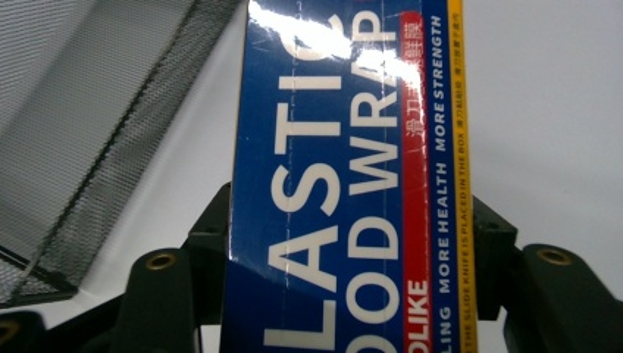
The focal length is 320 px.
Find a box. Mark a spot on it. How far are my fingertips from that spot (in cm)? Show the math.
Where the fingertips would meet: pixel (336, 195), depth: about 11.2 cm
Box: pixel (346, 183), depth: about 7.0 cm
Forward = object depth - fingertip depth = 7.0 - 11.2 = -4.2 cm
Right of the fingertips: about -0.1 cm
Down from the fingertips: about -0.5 cm
Total distance = sqrt(forward^2 + right^2 + down^2) = sqrt((-4.2)^2 + (-0.1)^2 + (-0.5)^2) = 4.2 cm
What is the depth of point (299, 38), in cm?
7.7
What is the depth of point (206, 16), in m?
0.258
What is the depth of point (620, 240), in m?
0.218
